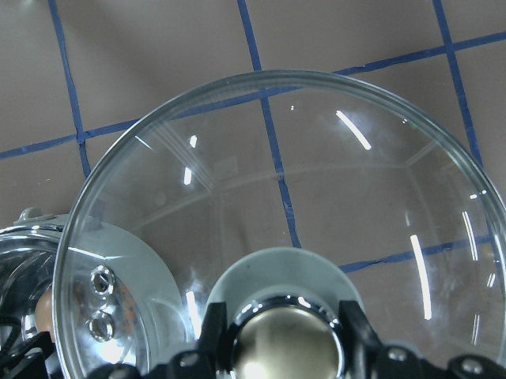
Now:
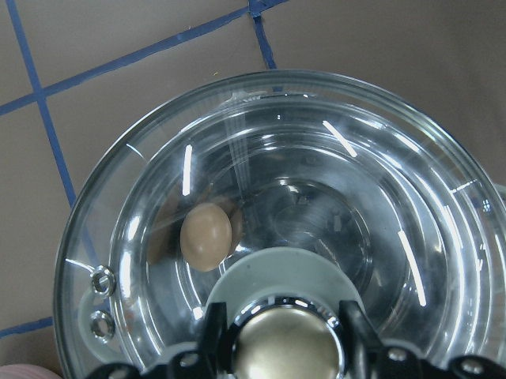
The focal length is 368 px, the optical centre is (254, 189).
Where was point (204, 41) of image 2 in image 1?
[41, 155]
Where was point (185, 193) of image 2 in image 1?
out of view
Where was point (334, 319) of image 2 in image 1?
moved
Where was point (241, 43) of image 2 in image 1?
[68, 159]
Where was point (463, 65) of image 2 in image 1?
[221, 195]
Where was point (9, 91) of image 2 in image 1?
out of view
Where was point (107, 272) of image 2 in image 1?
out of view
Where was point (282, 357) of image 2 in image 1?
moved
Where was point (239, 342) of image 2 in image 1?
moved
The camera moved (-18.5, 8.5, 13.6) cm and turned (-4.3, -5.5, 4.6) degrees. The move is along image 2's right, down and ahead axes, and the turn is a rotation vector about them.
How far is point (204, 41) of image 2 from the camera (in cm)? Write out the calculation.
Same point in image 1: (41, 155)
Lens distortion: small
Corrected for the turn = (41, 155) rotated by (4.3, 5.5, -4.6) degrees = (81, 144)
Parallax in x = 81 − 204 = -123 px
Pixels from centre = 81 − 254 = -173 px
Depth = (focal length × move right − pixels from centre × move ahead) / parallax = (368 × (-18.5) − (-173) × 13.6) / (-123) = (-6808 − (-2352.8)) / (-123) = -4455.2 / (-123) = 36.2 cm
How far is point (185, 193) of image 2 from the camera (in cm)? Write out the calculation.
Same point in image 1: out of view, so can't triangulate
Depth ≈ 27.3 cm
